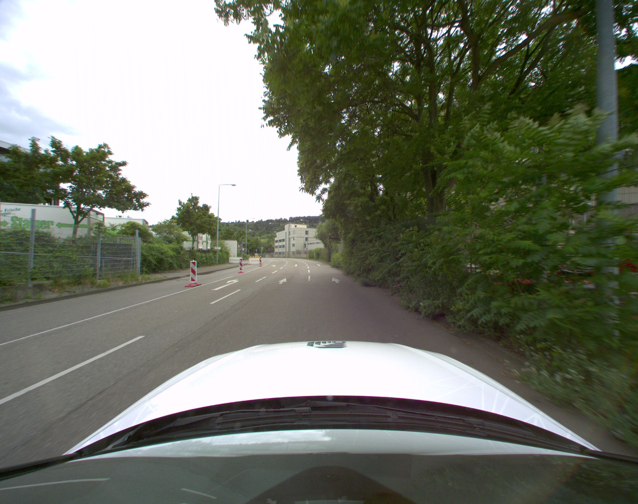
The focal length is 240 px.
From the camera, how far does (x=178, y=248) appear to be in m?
21.8

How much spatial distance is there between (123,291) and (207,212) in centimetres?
2011

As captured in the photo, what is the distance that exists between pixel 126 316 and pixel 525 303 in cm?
830

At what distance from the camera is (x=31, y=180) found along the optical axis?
1238cm

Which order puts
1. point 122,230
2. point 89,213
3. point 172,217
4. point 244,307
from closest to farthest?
1. point 244,307
2. point 89,213
3. point 122,230
4. point 172,217

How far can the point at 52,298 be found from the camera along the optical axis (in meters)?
8.58

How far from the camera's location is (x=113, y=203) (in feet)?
49.9

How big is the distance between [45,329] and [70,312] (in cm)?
184

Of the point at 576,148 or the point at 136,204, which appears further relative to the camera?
the point at 136,204

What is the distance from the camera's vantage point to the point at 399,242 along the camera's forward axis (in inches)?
281

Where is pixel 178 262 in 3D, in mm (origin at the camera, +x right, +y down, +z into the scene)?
(-13484, 1103, 22233)

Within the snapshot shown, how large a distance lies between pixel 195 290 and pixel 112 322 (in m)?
5.39

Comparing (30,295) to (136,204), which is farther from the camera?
(136,204)

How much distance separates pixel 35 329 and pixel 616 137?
33.7 feet

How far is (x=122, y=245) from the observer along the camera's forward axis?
1346cm

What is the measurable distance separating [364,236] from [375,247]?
2.35 m

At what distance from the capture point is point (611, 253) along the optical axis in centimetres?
251

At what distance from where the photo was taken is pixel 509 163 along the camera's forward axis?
3.31 m

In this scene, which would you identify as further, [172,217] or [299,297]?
[172,217]

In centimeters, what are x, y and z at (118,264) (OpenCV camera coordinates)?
(-1024, 68, 1194)

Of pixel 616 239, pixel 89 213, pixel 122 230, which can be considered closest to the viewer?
pixel 616 239

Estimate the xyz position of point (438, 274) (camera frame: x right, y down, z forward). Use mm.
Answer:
(2514, 508, 5241)

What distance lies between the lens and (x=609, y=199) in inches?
113
